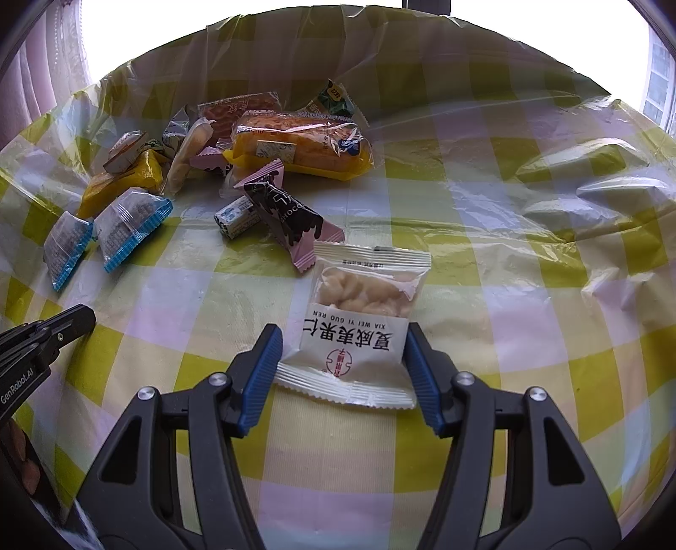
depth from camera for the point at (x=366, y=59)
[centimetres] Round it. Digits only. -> 22
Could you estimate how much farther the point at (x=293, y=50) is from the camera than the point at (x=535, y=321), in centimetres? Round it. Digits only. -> 9
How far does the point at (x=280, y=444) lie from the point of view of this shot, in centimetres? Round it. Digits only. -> 9
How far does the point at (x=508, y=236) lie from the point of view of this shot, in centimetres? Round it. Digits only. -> 17
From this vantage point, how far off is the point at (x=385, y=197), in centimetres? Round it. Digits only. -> 20
